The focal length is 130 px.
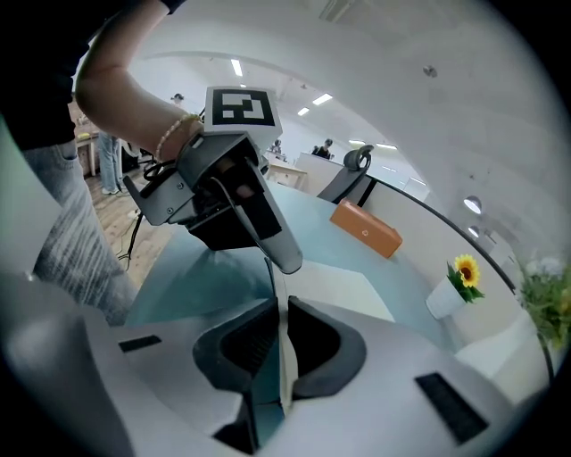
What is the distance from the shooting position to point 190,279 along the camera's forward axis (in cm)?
12.7

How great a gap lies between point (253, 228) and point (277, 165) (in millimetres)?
1273

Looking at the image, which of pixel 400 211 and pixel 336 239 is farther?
pixel 400 211

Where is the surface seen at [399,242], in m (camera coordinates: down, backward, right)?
(0.034, -0.349, 0.360)

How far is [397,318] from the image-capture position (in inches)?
7.12

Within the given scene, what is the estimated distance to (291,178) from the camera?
1598mm

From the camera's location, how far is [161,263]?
12.4 cm

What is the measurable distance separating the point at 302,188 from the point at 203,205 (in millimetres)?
1808

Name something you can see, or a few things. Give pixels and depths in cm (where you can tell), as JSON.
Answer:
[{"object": "notebook", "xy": [332, 287], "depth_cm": 19.0}, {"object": "small sunflower pot", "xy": [451, 290]}]

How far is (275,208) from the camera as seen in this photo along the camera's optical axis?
0.392 feet

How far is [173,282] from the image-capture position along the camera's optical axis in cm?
11.5

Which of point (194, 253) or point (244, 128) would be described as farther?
point (194, 253)

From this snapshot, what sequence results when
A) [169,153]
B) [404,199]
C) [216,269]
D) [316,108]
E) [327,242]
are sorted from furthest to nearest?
[316,108], [404,199], [327,242], [216,269], [169,153]

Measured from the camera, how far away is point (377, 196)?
0.709 m

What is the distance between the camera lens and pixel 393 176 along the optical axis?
12.746 ft

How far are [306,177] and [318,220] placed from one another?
59.99 inches

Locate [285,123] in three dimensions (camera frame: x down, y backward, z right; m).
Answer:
(-4.413, -4.648, 0.033)

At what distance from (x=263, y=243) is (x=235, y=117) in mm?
121
